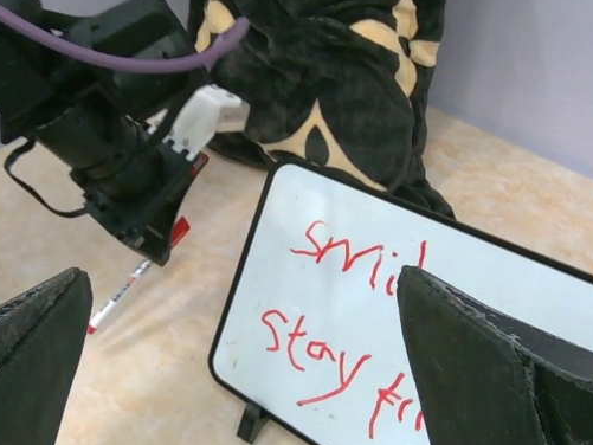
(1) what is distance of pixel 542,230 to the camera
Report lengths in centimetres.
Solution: 64.2 centimeters
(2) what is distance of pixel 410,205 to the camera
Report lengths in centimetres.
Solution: 37.3 centimeters
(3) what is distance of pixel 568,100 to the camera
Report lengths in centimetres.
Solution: 69.9 centimeters
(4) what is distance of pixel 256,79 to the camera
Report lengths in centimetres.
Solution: 59.5 centimeters
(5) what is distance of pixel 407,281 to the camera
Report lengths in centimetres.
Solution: 14.3 centimeters
